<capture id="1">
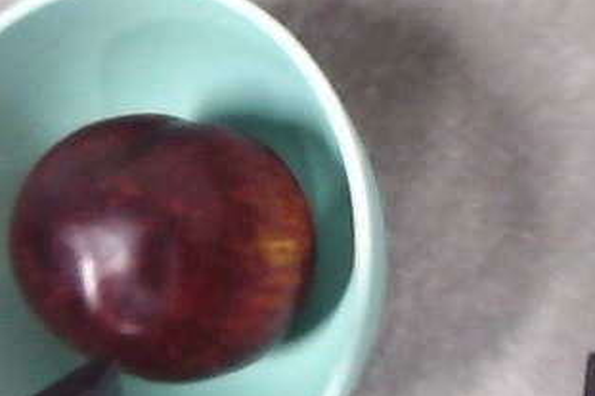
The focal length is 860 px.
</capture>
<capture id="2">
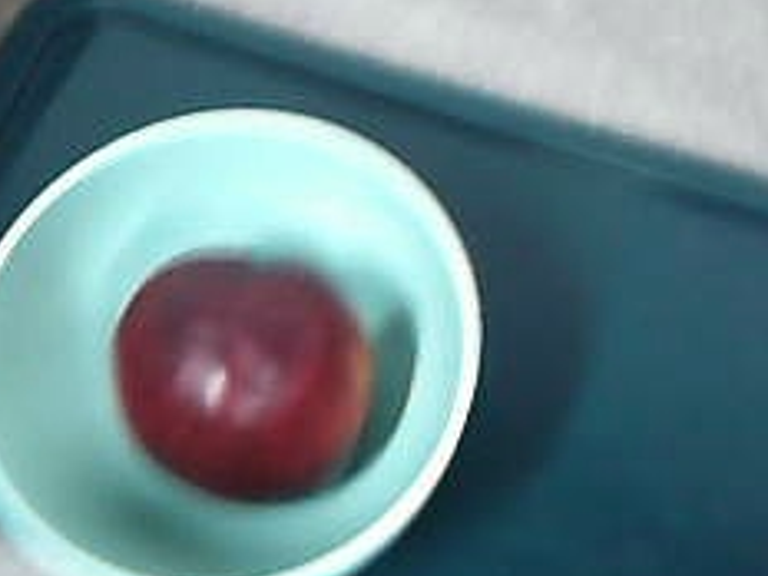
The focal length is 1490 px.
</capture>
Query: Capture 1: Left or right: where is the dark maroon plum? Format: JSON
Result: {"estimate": "left"}
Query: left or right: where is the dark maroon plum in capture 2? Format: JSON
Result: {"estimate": "left"}
